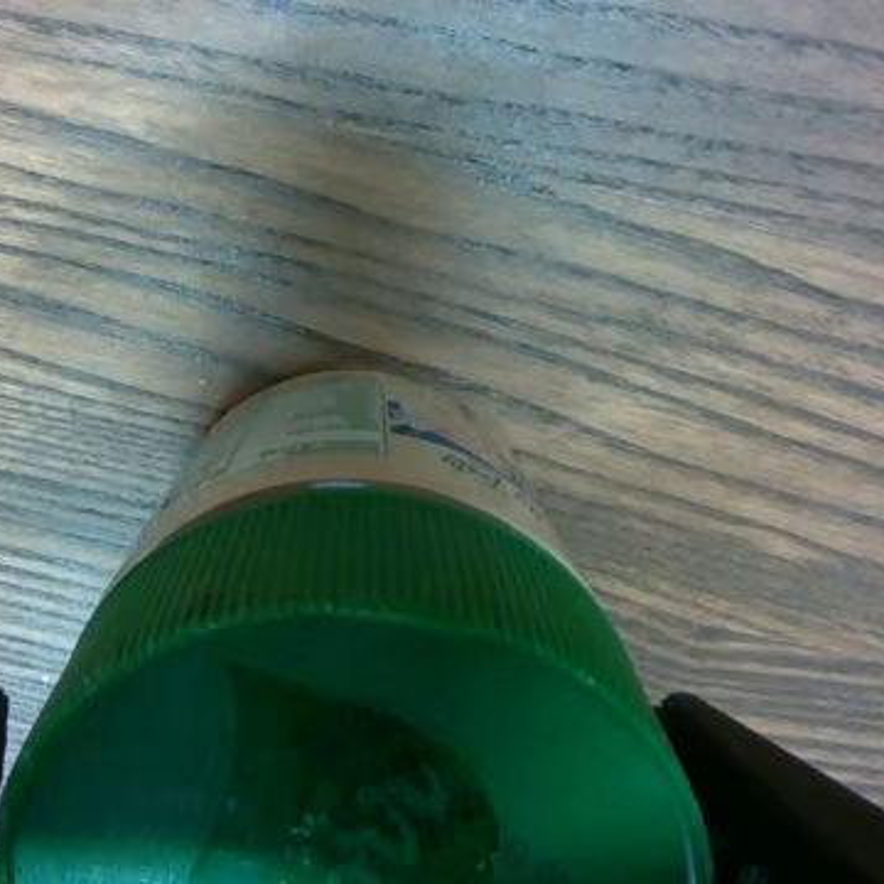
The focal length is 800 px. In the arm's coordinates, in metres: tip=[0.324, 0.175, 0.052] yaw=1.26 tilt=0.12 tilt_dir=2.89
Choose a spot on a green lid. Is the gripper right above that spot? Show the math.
Green lid: pixel (349, 710)
Where the gripper would land: (332, 528)
Offset right in the image ~ 0.002 m
Offset up in the image ~ 0.020 m (measured in the arm's xy plane; from this camera angle, the point appears below the landing spot)
Image right, in the arm's axes = (cos(yaw), sin(yaw)) = (cos(1.26), sin(1.26)) = (0.306, 0.952)
Image up, in the arm's axes = (-sin(yaw), cos(yaw)) = (-0.952, 0.306)
Move = offset right * image right + offset up * image up = 0.002 * (0.306, 0.952) + 0.020 * (-0.952, 0.306) = (-0.018, 0.008) m
Goal = tip + move = (0.324, 0.175) + (-0.018, 0.008) = (0.306, 0.183) m
Distance to move = sqrt((-0.018)**2 + 0.008**2) = 0.01970 m
Lined up (within 0.02 m)? 0.01970 < 0.02, so yes
